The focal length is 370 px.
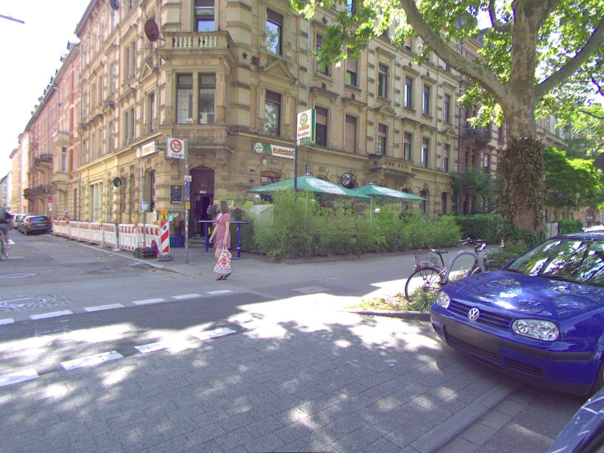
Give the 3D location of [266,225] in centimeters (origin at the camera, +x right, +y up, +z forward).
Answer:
(-119, 2, 1254)

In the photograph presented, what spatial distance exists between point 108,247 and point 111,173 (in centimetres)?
882

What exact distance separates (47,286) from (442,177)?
90.2 feet

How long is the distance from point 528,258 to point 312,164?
52.6 ft

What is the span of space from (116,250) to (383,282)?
1152 cm

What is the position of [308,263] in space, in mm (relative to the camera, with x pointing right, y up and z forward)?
(206, -1081, 11465)

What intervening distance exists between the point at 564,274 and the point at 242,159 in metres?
14.5

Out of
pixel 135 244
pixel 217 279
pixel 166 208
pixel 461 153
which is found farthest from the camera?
pixel 461 153

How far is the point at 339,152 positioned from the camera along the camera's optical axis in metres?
21.0

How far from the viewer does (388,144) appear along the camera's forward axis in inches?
972

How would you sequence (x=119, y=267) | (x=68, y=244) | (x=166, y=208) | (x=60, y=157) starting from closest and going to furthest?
1. (x=119, y=267)
2. (x=166, y=208)
3. (x=68, y=244)
4. (x=60, y=157)

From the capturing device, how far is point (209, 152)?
1679 cm

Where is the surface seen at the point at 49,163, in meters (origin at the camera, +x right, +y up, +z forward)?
(-29.26, 6.99, 42.54)

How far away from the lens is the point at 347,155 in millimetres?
21834

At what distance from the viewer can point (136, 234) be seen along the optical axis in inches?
548

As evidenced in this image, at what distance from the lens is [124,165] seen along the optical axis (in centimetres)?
2207

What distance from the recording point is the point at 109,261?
12616mm

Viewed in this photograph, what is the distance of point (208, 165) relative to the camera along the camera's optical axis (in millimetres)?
17007

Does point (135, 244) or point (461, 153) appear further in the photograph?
point (461, 153)

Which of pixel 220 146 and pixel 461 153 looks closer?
pixel 220 146

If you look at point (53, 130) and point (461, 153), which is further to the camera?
point (53, 130)

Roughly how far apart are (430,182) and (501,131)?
15191mm

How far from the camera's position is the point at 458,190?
30859mm
